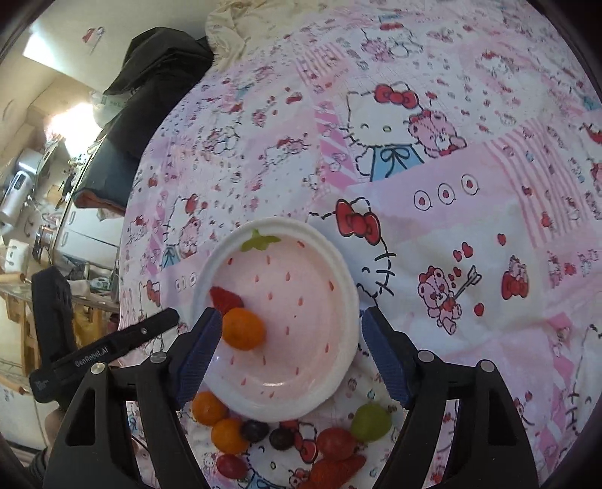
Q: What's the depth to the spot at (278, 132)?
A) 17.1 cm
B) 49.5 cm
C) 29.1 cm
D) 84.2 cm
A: C)
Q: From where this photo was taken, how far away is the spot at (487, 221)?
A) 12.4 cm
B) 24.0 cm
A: A)
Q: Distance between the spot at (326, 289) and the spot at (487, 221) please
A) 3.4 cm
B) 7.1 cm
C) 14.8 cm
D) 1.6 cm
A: C)
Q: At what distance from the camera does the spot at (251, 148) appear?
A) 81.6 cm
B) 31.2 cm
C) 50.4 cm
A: B)
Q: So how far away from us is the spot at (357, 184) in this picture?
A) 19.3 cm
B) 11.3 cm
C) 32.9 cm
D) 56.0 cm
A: A)
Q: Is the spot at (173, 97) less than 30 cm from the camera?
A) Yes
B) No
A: B)
